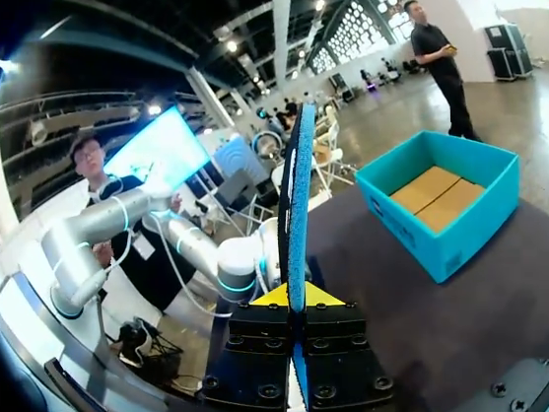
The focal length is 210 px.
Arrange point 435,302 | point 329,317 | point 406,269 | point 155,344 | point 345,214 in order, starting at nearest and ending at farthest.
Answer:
point 329,317, point 435,302, point 406,269, point 345,214, point 155,344

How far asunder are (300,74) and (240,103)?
2.518 metres

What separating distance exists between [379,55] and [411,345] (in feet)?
27.699

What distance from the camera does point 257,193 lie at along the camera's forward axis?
2.996 meters

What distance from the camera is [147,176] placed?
5.243ft

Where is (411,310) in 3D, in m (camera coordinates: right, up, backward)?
(0.252, -0.201, -0.291)

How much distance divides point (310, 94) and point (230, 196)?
19.272 feet

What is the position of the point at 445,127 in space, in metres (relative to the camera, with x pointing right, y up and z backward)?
(2.427, 1.166, -2.091)

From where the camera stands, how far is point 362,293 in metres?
0.403

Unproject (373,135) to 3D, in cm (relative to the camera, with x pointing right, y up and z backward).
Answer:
(185.6, 136.7, -349.1)

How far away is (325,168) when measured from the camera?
2.738m

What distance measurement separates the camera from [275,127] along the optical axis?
3196 mm

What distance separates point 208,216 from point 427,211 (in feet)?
13.764

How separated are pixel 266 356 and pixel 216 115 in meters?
7.396

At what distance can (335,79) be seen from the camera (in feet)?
20.848

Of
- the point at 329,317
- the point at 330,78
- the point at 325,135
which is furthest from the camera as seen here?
the point at 330,78

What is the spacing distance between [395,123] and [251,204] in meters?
3.090

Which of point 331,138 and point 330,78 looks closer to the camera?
point 331,138

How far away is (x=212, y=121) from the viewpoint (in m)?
6.618

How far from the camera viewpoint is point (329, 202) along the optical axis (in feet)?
2.702

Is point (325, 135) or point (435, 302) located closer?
point (435, 302)

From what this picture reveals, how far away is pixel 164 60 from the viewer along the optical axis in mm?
4173
